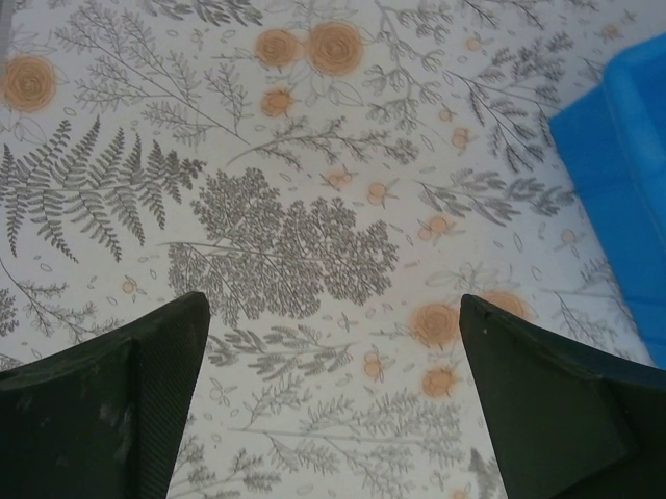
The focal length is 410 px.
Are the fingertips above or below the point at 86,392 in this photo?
The fingertips appear above the point at 86,392 in the photo.

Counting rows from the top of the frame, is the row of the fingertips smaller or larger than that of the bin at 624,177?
The row number is larger for the fingertips.

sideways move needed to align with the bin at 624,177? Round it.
Roughly 16 centimeters right for the bin at 624,177.

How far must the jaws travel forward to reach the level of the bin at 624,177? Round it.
That'd be 10 centimeters.

